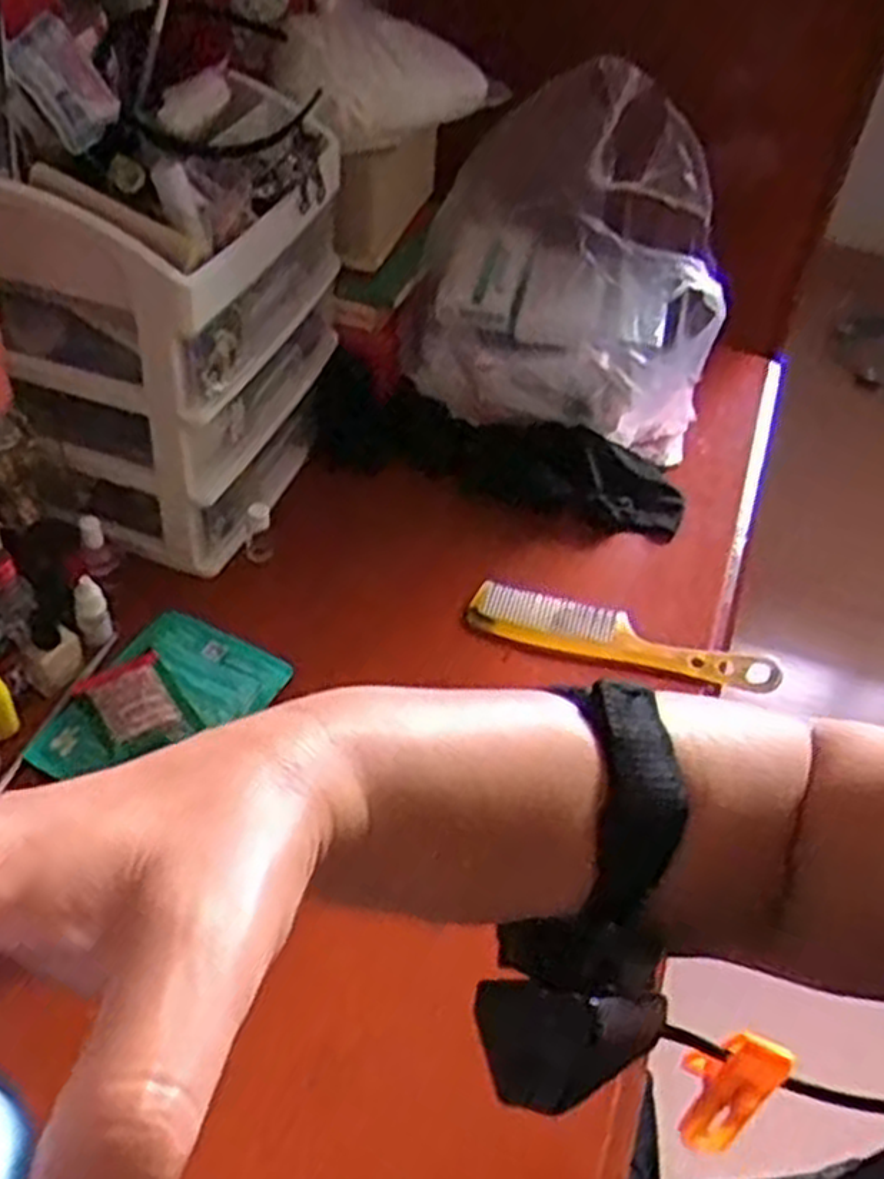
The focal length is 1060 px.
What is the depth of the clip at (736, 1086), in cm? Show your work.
Edge pixels: (730, 1037), (729, 1149)
True size ≈ 4.0 cm
Size in pixels = √((730 − 729)² + (1149 − 1037)²) = 112 px
Distance from the camera = focal length × true size ÷ size in pixels = 1060 × 4.0 ÷ 112 = 37.9 cm
